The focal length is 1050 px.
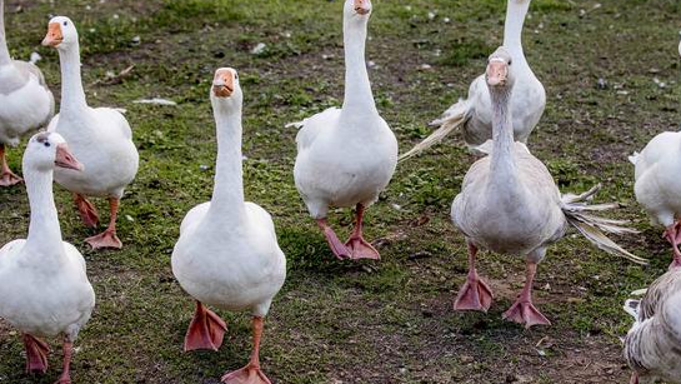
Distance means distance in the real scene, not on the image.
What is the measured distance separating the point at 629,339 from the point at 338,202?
2.34 meters

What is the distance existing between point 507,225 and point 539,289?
97 cm

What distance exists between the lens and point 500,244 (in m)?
6.02

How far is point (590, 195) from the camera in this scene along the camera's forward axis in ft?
22.0

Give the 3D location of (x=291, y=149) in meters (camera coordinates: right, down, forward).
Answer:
(-0.40, -0.35, 8.66)

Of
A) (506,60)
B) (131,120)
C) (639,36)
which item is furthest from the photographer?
(639,36)

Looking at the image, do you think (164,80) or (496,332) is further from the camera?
(164,80)

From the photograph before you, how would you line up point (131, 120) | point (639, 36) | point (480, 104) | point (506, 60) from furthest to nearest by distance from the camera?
point (639, 36) > point (131, 120) > point (480, 104) > point (506, 60)

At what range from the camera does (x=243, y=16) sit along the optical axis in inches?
446

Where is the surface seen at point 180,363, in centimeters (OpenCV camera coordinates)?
(-88, 94, 578)

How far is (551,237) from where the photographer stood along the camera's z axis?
6164 millimetres

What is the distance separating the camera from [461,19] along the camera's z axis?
37.2 ft

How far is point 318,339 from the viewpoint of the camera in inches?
238

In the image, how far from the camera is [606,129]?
895cm

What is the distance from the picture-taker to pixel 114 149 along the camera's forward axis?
6.85m

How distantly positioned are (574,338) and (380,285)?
50.6 inches

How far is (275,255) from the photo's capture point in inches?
216

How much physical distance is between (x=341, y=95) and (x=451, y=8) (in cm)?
267

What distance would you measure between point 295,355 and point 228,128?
139cm

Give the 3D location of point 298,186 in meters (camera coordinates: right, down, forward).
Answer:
(-0.28, -0.03, 7.01)

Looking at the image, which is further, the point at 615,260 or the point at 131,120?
the point at 131,120

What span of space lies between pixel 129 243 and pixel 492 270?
2473 mm

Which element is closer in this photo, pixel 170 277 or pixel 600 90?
pixel 170 277
